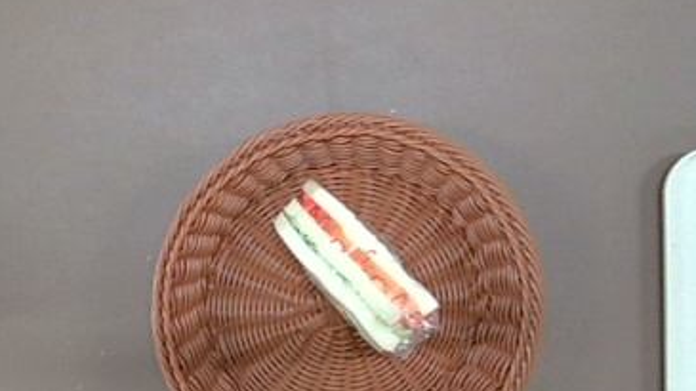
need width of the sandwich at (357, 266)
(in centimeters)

My estimate is 5.3 cm.

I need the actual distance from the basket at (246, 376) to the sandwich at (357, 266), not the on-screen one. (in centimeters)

About 14.9 cm.

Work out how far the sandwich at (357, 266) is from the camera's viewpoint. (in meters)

Roughly 0.515 m from the viewpoint.

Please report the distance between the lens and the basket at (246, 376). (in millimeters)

Maybe 604 mm.

